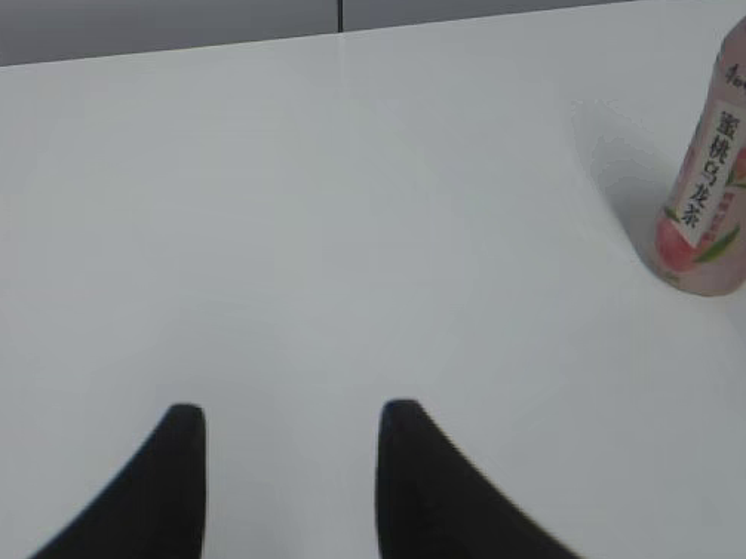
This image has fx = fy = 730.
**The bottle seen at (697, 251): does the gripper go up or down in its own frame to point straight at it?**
Down.

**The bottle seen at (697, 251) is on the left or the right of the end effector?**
Right.

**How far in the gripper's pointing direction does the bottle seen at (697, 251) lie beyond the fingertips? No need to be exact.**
11 inches.

